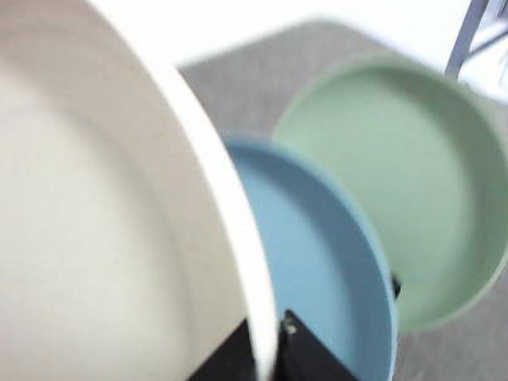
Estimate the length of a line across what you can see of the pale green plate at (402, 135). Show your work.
Real span ~ 18.7 cm
Opposite edges: (341, 67), (489, 284)
Span in pixels = sqrt((489 - 341)**2 + (284 - 67)**2) = 263 px
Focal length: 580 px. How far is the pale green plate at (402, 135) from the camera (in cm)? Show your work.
Distance from the camera = focal length * real span / span in pixels = 580 * 18.7 / 263 = 41.2 cm
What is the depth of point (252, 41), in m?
0.804
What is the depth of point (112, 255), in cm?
17.2
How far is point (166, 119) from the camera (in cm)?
14.5
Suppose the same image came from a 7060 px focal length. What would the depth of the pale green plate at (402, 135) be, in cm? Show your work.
Distance from the camera = focal length * real span / span in pixels = 7060 * 18.7 / 263 = 502.0 cm
